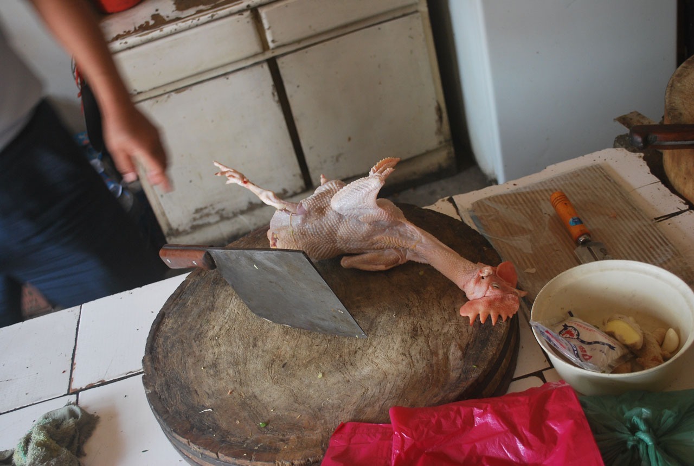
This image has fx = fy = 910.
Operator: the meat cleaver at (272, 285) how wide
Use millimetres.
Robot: roughly 93 millimetres
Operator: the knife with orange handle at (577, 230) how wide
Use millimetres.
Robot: roughly 25 millimetres
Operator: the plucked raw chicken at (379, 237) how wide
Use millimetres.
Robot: roughly 159 millimetres
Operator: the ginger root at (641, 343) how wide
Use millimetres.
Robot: roughly 55 millimetres
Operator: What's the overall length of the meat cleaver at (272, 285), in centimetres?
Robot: Best guess, 28.8 centimetres.
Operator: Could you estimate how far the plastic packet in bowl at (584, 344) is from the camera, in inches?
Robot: Close to 43.1 inches.
